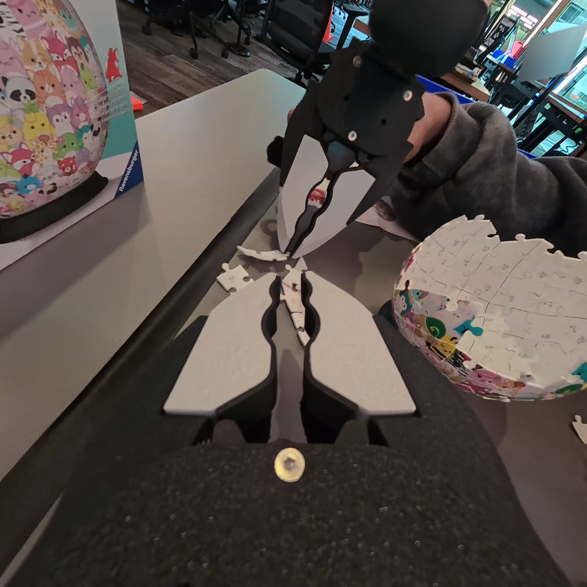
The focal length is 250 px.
**Find the depth of the half-built puzzle ball at pixel (492,317). [cm] Answer in a sentence.**
Along the camera's viewing axis, the half-built puzzle ball at pixel (492,317) is 22.3 cm out.

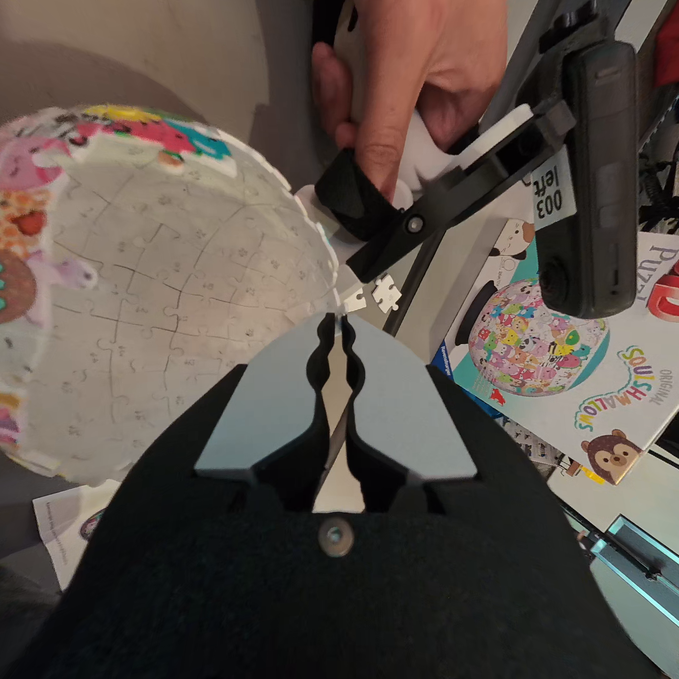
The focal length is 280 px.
**Find the depth of point (482,588). [cm] Answer in a sentence.**
Along the camera's viewing axis, point (482,588) is 4.4 cm out.

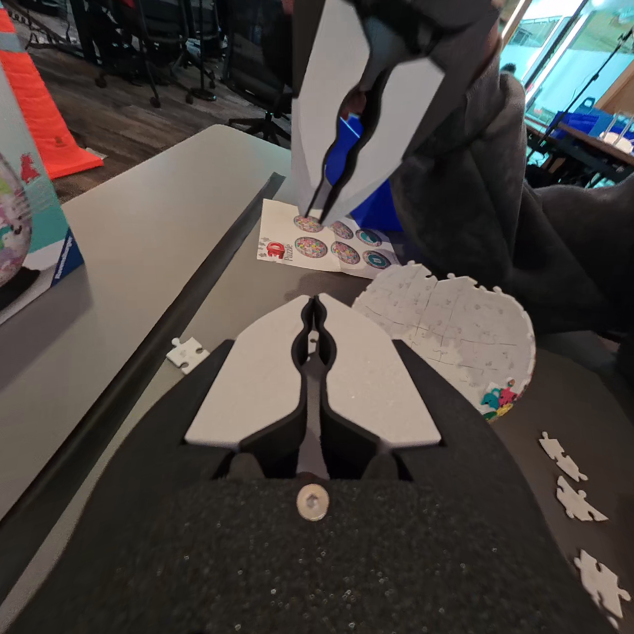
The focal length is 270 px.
**Find the depth of the half-built puzzle ball at pixel (446,339). [cm] Answer in a sentence.**
Along the camera's viewing axis, the half-built puzzle ball at pixel (446,339) is 25.4 cm out.

